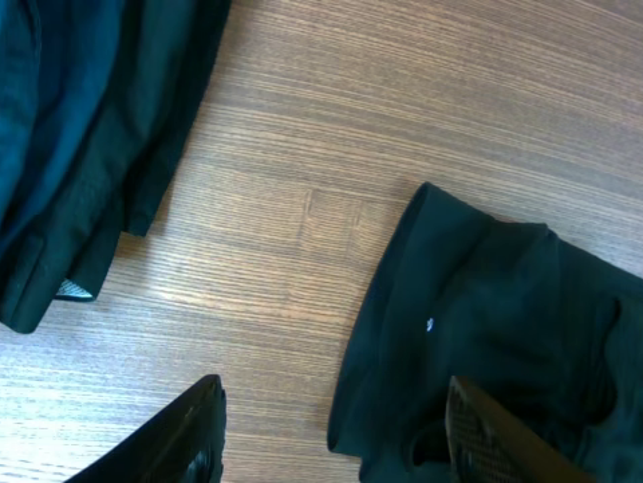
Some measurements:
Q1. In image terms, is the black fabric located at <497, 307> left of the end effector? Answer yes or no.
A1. No

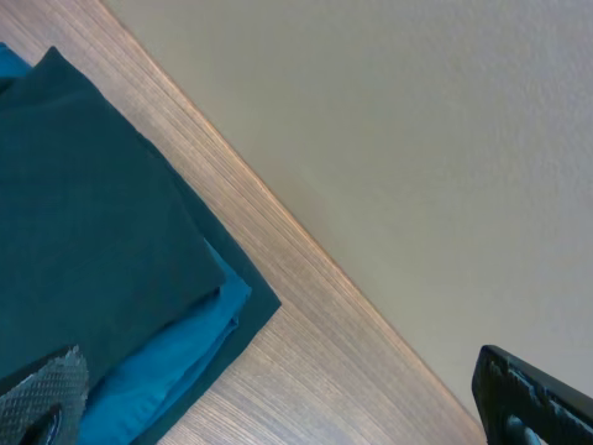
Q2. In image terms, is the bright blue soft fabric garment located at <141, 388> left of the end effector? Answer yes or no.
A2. Yes

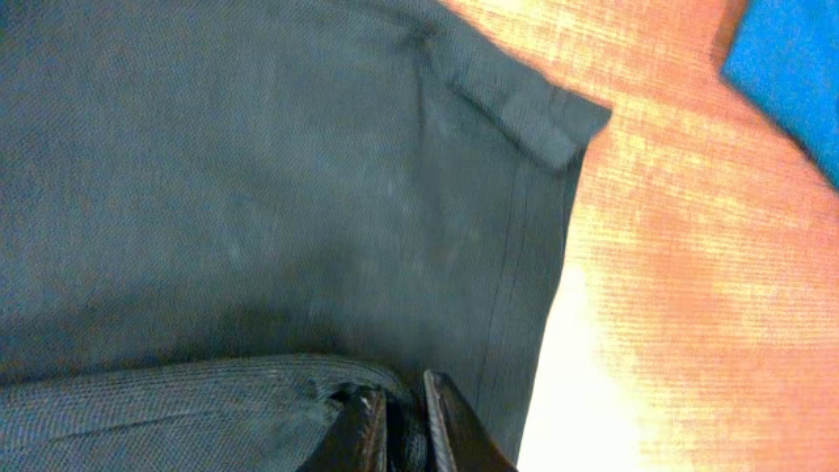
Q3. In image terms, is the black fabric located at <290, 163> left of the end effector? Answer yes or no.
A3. Yes

